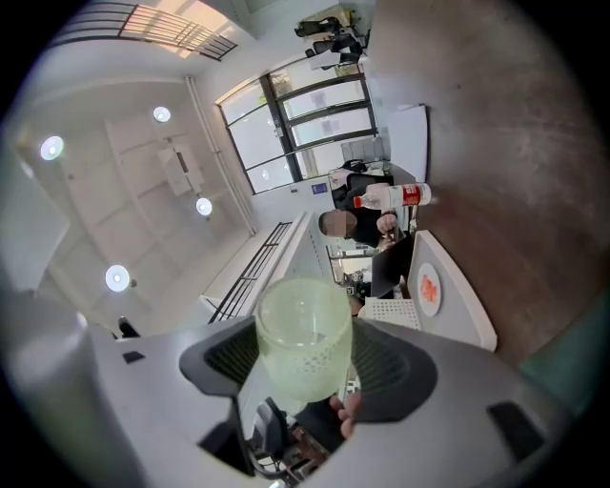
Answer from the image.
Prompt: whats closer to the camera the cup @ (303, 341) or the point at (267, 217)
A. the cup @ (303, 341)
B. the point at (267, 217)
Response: A

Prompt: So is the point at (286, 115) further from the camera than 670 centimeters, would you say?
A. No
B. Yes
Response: A

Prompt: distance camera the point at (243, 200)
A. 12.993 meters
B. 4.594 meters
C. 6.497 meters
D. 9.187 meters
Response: B

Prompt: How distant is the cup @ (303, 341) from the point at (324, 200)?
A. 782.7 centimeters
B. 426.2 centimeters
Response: B

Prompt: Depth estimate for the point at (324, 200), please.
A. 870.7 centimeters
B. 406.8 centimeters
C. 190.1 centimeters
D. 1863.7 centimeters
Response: B

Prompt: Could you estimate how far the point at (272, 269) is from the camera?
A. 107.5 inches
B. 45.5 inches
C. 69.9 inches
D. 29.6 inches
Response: A

